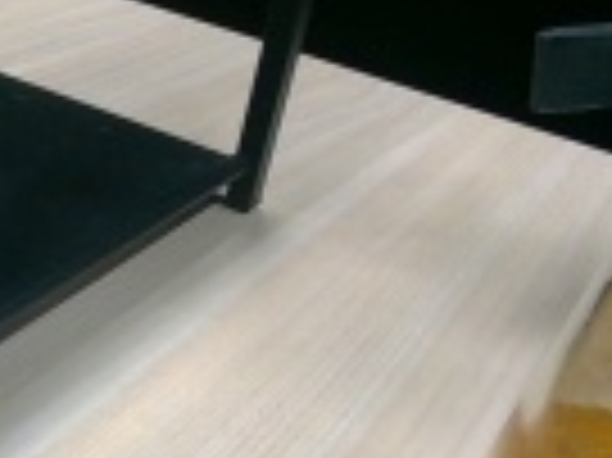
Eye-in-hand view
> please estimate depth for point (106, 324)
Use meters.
about 0.249 meters
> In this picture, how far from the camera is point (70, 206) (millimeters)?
about 285 millimeters
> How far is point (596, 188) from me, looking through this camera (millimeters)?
about 431 millimeters
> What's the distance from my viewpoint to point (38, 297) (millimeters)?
about 234 millimeters
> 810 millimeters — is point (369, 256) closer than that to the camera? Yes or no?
yes
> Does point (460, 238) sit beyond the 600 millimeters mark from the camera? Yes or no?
no
